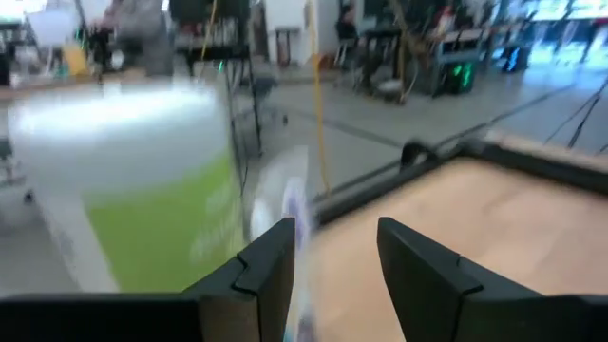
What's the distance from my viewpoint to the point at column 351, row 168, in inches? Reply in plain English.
Measured from the camera, the point at column 351, row 168 is 102.1 inches away.
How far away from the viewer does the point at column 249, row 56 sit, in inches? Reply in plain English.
The estimated depth of the point at column 249, row 56 from the camera is 99.9 inches.
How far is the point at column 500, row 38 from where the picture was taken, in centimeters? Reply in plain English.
The point at column 500, row 38 appears at a camera distance of 491.1 centimeters.
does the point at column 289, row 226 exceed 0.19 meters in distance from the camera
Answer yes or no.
No
